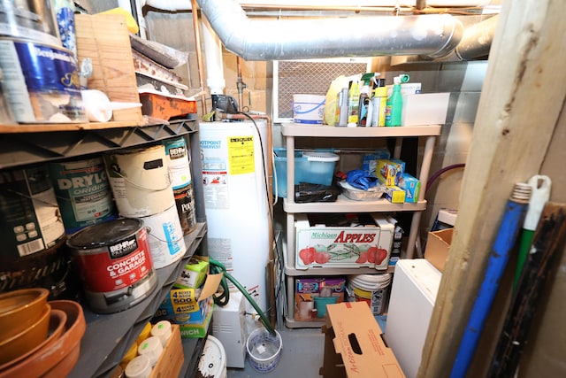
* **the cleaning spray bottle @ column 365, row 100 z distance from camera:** 110.8 cm
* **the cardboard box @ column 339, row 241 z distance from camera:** 126.1 cm
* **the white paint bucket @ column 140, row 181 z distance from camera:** 71.0 cm
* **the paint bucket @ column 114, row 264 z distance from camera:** 60.4 cm
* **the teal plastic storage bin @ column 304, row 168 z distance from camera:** 132.1 cm
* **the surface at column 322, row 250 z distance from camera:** 127.1 cm
